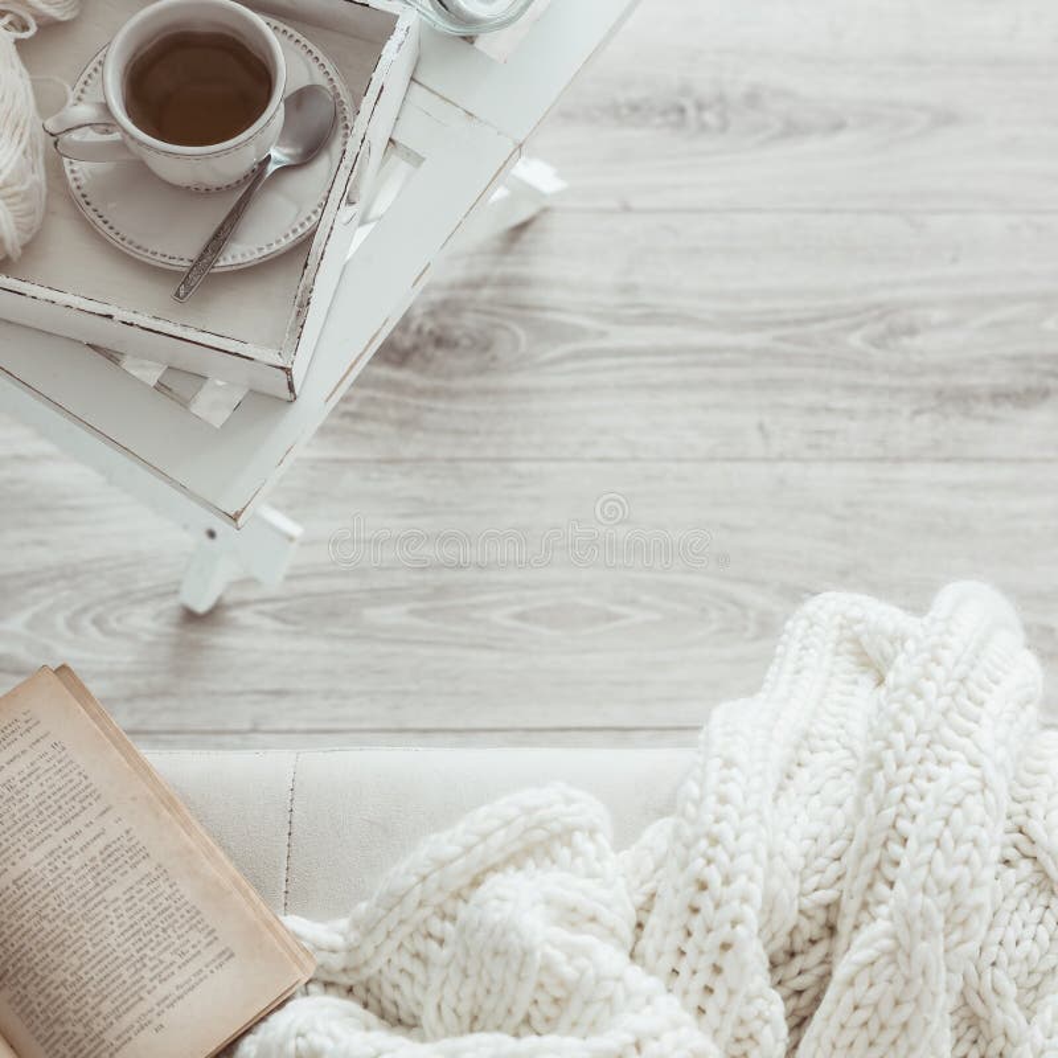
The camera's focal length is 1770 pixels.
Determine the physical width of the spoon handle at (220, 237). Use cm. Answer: 0.9 centimeters
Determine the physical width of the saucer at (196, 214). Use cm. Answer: 14.4 centimeters
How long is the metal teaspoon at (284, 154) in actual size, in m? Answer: 0.139 meters
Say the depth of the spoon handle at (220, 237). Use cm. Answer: 94.2 centimeters
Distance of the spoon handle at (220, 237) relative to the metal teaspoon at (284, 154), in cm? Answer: 5.8 centimeters
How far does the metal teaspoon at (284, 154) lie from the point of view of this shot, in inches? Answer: 37.5 inches
